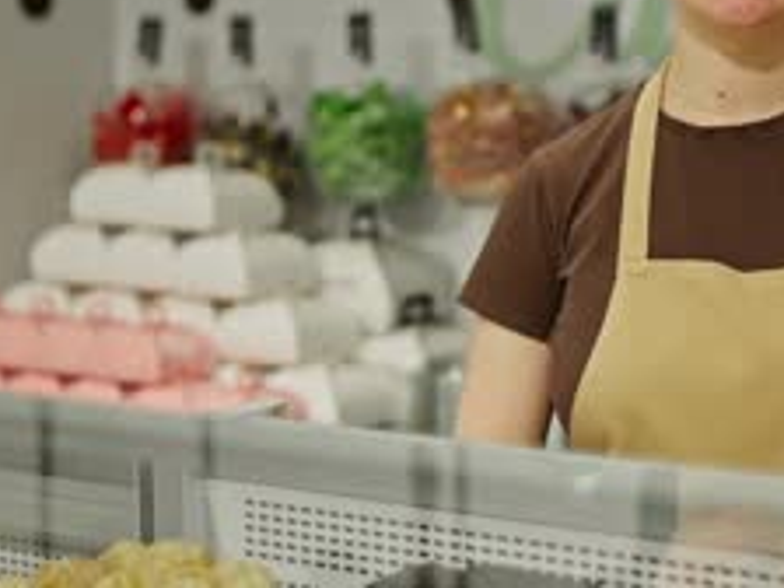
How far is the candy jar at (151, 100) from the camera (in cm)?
455.5
